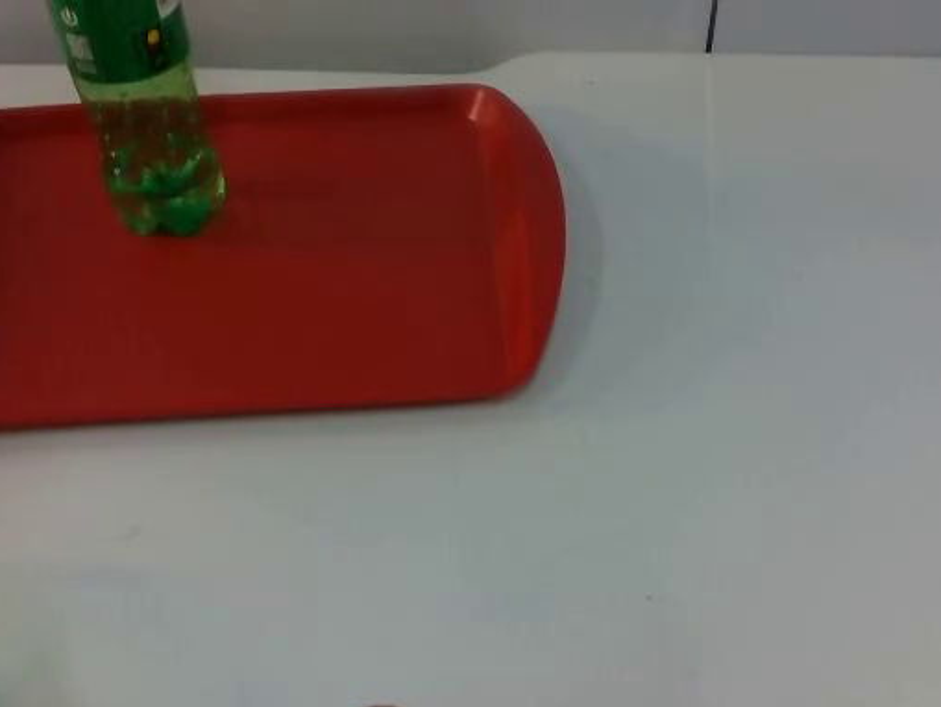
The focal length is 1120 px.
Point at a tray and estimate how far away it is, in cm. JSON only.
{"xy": [335, 278], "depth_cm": 59.1}
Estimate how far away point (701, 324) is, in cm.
56.2
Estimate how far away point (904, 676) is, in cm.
43.4
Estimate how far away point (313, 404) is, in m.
0.526
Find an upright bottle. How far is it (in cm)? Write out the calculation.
Position in the image: (145, 113)
Opposite edges: (92, 124), (198, 98)
Span in the image = sqrt((198 - 92)**2 + (124 - 98)**2) = 109 px
True span ~ 5.4 cm
Distance from the camera = focal length * true span / span in the image = 1120 * 5.4 / 109 = 55.5 cm
